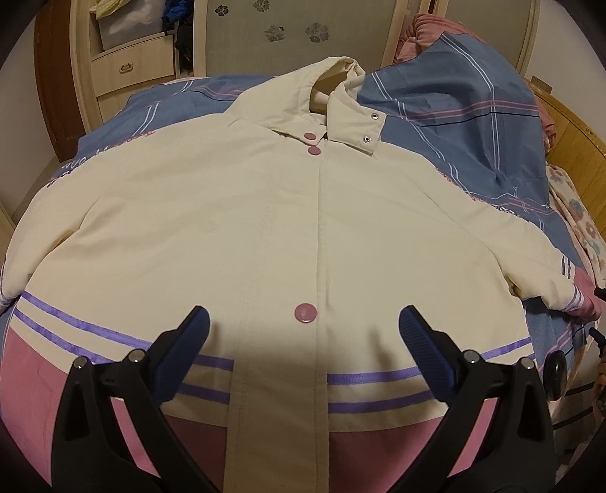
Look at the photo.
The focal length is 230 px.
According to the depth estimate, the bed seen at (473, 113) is 42.6 centimeters from the camera.
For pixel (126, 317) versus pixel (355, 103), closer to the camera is pixel (126, 317).
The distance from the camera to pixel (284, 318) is 14.7 centimeters.
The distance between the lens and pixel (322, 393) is 11.7 centimeters.
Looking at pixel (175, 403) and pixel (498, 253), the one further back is pixel (498, 253).
